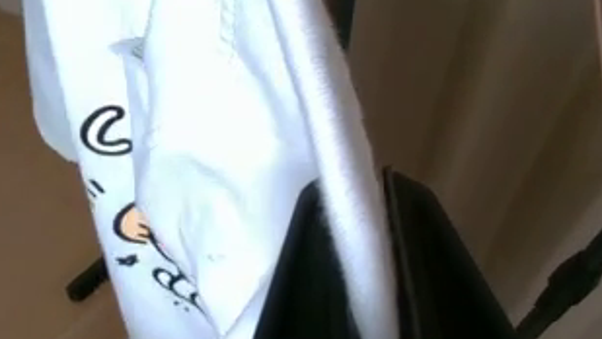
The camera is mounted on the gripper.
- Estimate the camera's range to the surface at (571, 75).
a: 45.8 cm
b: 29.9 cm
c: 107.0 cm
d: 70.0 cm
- d
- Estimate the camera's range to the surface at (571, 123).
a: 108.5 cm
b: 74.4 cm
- b
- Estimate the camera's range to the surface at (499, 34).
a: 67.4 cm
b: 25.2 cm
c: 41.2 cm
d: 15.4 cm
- a
